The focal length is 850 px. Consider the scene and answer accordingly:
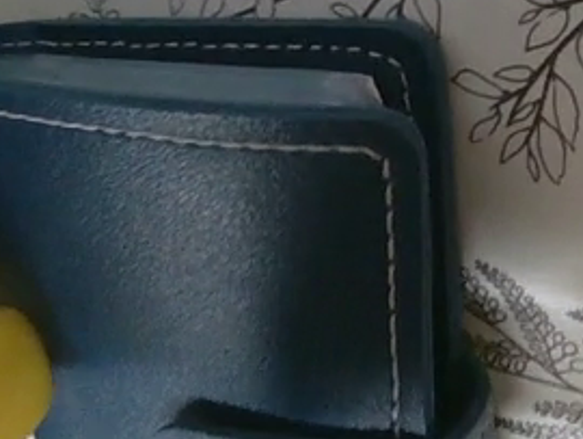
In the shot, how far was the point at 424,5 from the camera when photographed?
8.8 centimetres

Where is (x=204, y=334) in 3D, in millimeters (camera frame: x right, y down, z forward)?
(-10, 13, 99)

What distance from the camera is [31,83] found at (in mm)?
95

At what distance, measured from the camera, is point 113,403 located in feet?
0.374

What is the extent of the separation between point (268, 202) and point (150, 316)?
0.026m

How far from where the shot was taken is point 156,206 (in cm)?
9.2

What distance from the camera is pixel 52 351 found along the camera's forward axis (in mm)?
115

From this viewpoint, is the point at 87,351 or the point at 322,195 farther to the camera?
the point at 87,351

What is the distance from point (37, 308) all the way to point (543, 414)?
66 mm

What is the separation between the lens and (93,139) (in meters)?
0.092

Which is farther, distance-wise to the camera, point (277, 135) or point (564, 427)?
point (564, 427)

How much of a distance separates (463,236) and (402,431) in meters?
0.023

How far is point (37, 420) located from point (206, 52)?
0.055 metres

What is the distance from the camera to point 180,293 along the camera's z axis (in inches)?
3.84

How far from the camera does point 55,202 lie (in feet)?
0.328

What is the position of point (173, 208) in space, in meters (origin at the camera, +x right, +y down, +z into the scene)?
(-0.013, -0.001, 0.091)

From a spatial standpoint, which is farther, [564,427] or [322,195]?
[564,427]

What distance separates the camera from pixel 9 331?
0.360 ft

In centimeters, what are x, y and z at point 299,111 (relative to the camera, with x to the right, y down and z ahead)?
(0.1, -1.0, 8.1)

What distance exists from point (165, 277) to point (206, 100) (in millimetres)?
23
